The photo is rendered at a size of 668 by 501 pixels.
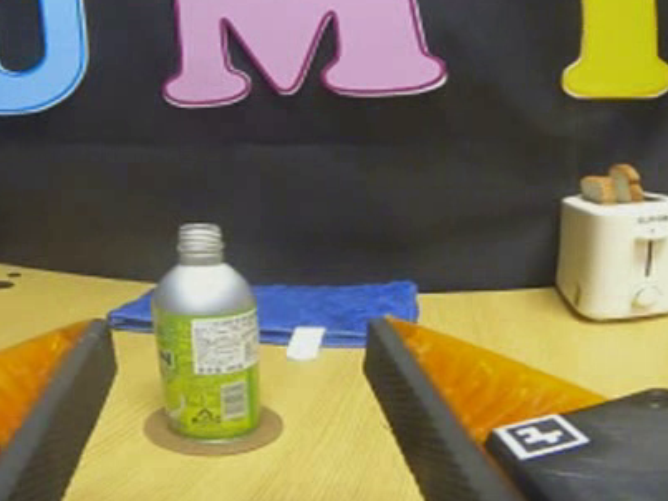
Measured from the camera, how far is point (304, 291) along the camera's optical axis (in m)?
0.683

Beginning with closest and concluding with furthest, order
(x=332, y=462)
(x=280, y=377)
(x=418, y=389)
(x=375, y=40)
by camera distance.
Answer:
1. (x=418, y=389)
2. (x=332, y=462)
3. (x=280, y=377)
4. (x=375, y=40)

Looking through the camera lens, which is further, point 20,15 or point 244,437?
point 20,15

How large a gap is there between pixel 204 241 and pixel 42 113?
21.27 inches

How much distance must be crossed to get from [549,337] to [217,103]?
0.524 metres

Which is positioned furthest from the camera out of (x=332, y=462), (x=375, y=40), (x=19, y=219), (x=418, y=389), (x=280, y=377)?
(x=19, y=219)

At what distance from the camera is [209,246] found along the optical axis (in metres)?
0.304

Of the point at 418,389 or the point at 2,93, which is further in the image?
the point at 2,93

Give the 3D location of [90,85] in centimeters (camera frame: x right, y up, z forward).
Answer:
(-34.3, 26.0, 61.8)

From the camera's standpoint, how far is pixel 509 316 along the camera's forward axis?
0.585 m

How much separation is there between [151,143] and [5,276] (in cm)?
38.8

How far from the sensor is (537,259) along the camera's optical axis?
0.656 meters

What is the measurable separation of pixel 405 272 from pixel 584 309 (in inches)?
10.37

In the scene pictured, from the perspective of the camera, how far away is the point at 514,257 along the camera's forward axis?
659 mm

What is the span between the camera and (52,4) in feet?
1.843

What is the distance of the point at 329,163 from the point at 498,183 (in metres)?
0.225

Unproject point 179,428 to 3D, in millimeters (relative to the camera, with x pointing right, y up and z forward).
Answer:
(-99, -148, 321)

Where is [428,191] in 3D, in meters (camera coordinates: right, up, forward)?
(0.123, 0.081, 0.637)

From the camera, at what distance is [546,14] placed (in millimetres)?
521

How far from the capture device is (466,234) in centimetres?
65.4

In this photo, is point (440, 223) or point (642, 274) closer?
point (642, 274)

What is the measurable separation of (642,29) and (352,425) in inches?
24.73

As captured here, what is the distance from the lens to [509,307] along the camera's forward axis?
61.2cm
